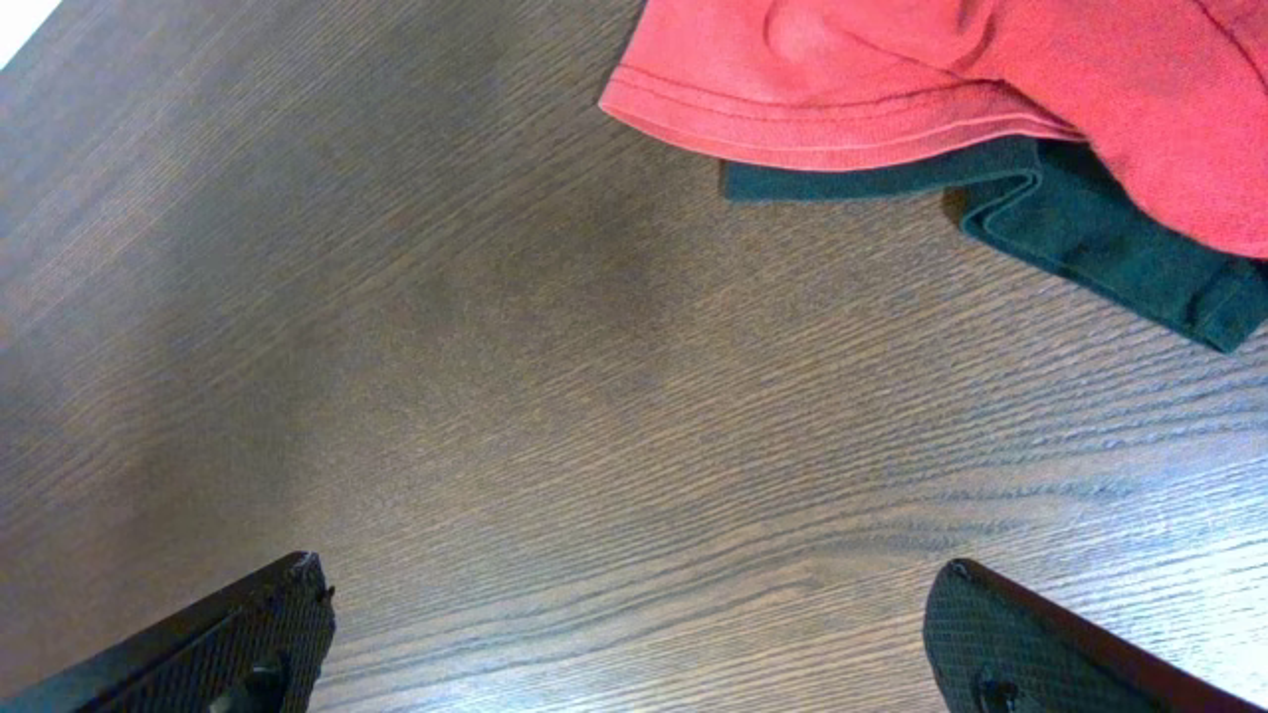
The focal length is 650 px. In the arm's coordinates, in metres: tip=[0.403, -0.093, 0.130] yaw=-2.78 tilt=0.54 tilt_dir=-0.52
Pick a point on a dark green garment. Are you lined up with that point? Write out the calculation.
Dark green garment: pixel (1051, 210)
Where the gripper would land: (772, 447)
Offset right in the picture ≈ 0.081 m
Offset up in the picture ≈ 0.076 m
Picture right, in the arm's axes = (cos(yaw), sin(yaw)) = (cos(-2.78), sin(-2.78)) = (-0.935, -0.354)
Picture up, in the arm's axes = (-sin(yaw), cos(yaw)) = (0.354, -0.935)
Move = offset right × picture right + offset up × picture up = 0.081 × (-0.935, -0.354) + 0.076 × (0.354, -0.935) = (-0.049, -0.100) m
Goal = tip + move = (0.403, -0.093) + (-0.049, -0.100) = (0.354, -0.193) m
Distance to move = √((-0.049)² + (-0.100)²) = 0.111 m
Lined up (within 0.02 m)? 0.111 ≥ 0.02, so no
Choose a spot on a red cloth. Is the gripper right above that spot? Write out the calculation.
Red cloth: pixel (817, 86)
Where the gripper would land: (772, 447)
Offset right in the picture ≈ 0.015 m
Offset up in the picture ≈ 0.121 m
Picture right, in the arm's axes = (cos(yaw), sin(yaw)) = (cos(-2.78), sin(-2.78)) = (-0.935, -0.354)
Picture up, in the arm's axes = (-sin(yaw), cos(yaw)) = (0.354, -0.935)
Move = offset right × picture right + offset up × picture up = 0.015 × (-0.935, -0.354) + 0.121 × (0.354, -0.935) = (0.029, -0.118) m
Goal = tip + move = (0.403, -0.093) + (0.029, -0.118) = (0.432, -0.211) m
Distance to move = √(0.029² + (-0.118)²) = 0.122 m
Lined up (within 0.02 m)? 0.122 ≥ 0.02, so no
